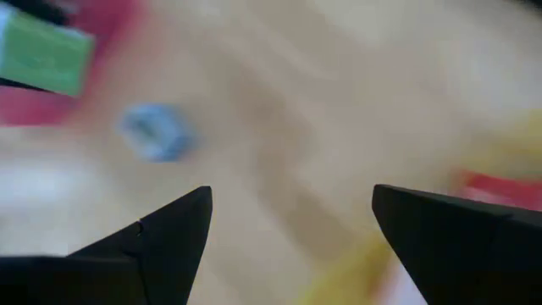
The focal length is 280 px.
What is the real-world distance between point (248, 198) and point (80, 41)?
20.0cm

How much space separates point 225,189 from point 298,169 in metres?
0.086

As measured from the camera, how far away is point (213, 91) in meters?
0.326

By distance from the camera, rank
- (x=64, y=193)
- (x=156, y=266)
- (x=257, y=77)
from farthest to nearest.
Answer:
(x=64, y=193) > (x=257, y=77) > (x=156, y=266)

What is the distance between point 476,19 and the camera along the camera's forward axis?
239 millimetres

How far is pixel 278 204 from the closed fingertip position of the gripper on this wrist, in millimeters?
179

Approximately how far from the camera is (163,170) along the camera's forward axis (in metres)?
0.339

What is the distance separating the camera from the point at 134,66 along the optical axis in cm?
37.4

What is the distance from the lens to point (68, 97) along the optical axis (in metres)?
0.403

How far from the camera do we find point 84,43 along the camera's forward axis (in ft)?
0.526

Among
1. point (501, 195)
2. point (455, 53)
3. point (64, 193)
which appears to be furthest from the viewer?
point (64, 193)

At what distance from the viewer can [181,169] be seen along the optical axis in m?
0.330

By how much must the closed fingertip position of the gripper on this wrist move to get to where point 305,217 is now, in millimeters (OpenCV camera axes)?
(25, 47, 164)

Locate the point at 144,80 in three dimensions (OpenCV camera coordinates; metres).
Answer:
(-0.167, -0.095, 0.366)

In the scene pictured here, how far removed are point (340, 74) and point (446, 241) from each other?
0.230 m

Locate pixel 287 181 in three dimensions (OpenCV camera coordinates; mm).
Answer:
(19, 31, 283)

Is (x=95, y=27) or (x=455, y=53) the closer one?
(x=455, y=53)

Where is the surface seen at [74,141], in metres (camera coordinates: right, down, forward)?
(-0.285, -0.014, 0.400)

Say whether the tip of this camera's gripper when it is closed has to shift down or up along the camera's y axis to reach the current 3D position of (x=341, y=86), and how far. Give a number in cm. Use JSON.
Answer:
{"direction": "up", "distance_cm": 8.3}

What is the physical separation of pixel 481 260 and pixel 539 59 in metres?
0.254

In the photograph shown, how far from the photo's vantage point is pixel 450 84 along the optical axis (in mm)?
241

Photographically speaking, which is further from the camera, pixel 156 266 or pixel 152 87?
pixel 152 87

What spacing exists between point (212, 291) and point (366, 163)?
0.699ft

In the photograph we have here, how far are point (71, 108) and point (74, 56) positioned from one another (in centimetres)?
31.5

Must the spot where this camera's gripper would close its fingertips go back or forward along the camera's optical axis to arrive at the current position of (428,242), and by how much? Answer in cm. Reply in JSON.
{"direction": "back", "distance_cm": 3.3}

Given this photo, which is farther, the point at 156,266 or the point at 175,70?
the point at 175,70

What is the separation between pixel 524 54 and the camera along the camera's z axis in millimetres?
224
